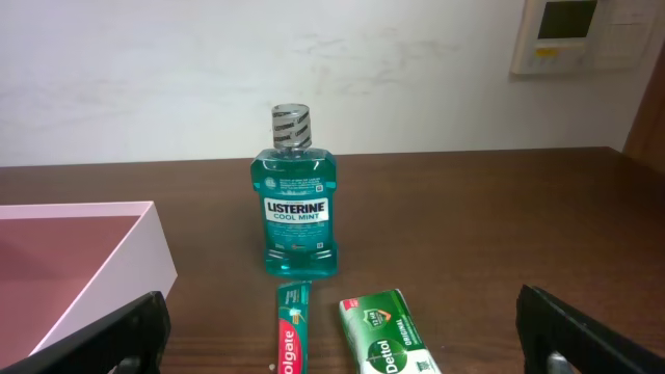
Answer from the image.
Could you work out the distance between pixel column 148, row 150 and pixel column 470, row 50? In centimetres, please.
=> Approx. 59.5 cm.
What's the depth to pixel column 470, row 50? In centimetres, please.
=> Approx. 55.7 cm.
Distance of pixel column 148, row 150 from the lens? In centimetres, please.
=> Approx. 62.1 cm.
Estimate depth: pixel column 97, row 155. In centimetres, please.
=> Approx. 62.2 cm.
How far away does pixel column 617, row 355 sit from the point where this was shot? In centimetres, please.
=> Approx. 5.9 cm.
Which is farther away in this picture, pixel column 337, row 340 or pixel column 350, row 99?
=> Pixel column 350, row 99.
